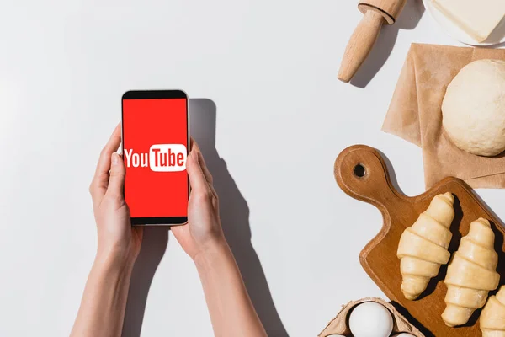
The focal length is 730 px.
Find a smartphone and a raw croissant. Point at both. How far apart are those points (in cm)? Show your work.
Smartphone: pixel (156, 156), depth ≈ 82.3 cm
Raw croissant: pixel (426, 245), depth ≈ 80.4 cm
Difference in the image plane ≈ 31.3 cm
Depth difference = 82.3 - 80.4 = 1.9 cm
Distance = √(difference in the image plane² + depth difference²) = √(31.3² + 1.9²) = 31.4 cm
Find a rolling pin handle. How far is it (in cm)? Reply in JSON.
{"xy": [360, 44], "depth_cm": 82.3}
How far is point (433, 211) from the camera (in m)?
0.82
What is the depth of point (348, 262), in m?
0.86
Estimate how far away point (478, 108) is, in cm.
79.9
